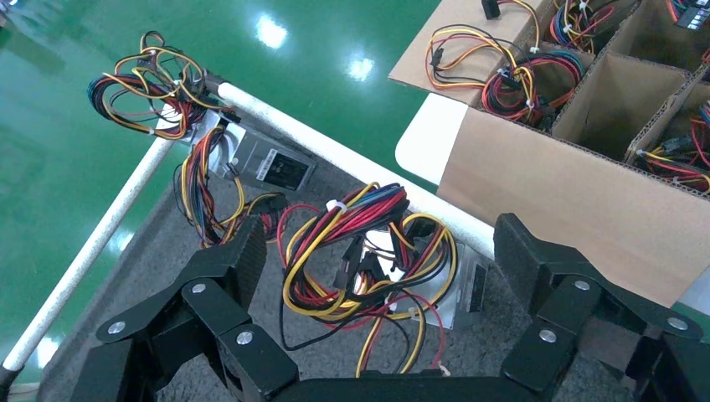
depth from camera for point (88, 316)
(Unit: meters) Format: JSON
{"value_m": 0.698}
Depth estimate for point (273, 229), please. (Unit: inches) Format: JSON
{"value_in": 20.3}
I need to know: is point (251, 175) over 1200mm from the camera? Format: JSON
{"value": false}
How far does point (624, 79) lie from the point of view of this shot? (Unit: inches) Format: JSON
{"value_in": 15.0}
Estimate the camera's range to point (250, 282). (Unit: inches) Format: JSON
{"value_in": 5.3}
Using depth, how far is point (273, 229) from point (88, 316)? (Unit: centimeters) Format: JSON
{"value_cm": 47.6}
